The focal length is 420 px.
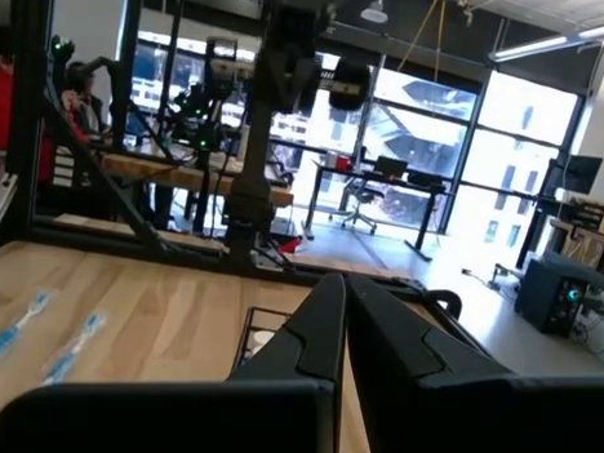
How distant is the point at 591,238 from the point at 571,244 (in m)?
0.354

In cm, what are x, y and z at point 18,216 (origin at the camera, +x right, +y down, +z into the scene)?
(-45.0, -1.6, 67.4)

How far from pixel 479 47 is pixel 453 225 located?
6.561 ft

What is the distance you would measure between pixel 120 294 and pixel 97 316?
0.230 ft

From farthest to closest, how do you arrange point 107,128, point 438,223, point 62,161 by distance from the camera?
point 438,223, point 107,128, point 62,161

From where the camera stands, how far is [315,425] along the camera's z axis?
0.034 metres

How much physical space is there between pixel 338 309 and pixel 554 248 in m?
4.248

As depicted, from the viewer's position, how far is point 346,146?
4605 mm

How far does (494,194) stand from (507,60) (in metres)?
1.493

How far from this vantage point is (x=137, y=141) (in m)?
2.085

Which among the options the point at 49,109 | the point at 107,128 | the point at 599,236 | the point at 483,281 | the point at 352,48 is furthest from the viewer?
the point at 352,48

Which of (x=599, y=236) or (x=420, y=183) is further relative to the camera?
(x=420, y=183)

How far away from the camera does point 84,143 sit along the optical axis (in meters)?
0.682

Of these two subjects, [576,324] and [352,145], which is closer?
[576,324]

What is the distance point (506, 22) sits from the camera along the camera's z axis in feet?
14.542

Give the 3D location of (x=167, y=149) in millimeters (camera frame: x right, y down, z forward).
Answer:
(-605, -348, 1899)

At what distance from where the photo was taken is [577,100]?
185.76 inches

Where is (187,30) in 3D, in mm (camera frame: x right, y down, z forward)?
(-1007, -1732, 3705)

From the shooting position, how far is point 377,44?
4.389 meters

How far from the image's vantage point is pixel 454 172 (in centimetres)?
483.9

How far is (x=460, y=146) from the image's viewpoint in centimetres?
477.3

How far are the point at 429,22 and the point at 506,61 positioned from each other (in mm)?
995

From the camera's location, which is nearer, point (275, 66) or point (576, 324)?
point (275, 66)
